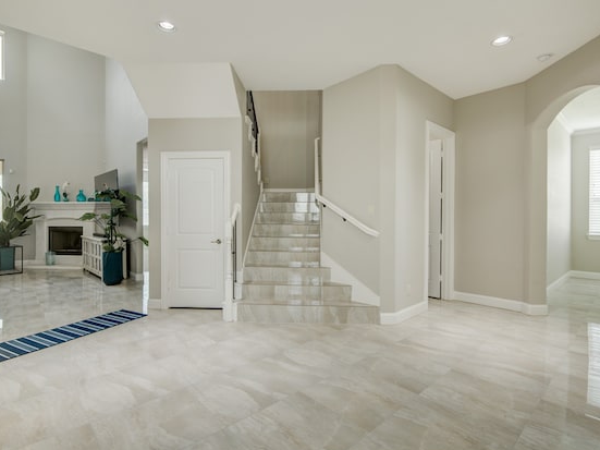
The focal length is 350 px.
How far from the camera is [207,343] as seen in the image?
3347 mm

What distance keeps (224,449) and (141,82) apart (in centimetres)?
390

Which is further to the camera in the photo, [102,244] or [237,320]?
[102,244]

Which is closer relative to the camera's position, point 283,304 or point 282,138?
point 283,304

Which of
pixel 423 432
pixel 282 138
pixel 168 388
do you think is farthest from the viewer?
pixel 282 138

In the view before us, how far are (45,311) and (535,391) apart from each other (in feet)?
17.4

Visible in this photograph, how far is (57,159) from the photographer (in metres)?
8.58

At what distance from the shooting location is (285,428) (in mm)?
2018

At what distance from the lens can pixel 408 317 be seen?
13.9 feet

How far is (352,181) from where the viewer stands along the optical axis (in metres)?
4.34

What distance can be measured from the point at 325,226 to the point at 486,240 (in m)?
2.24

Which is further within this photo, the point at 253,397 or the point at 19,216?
the point at 19,216

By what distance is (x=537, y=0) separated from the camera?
111 inches

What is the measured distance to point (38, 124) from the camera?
845cm

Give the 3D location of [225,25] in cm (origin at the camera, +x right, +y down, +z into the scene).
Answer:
(-66, -176, 310)

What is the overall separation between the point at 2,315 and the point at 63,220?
463 cm

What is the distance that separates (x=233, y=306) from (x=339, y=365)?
1630 millimetres

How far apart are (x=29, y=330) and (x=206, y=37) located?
139 inches

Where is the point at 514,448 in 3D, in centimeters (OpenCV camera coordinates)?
(112, 117, 189)

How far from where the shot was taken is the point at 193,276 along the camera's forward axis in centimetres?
462

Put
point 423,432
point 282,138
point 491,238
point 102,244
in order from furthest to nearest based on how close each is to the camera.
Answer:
point 282,138 → point 102,244 → point 491,238 → point 423,432

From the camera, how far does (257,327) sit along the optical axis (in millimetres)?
3836

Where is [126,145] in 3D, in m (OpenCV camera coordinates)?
(-3.71, -1.70, 7.43)
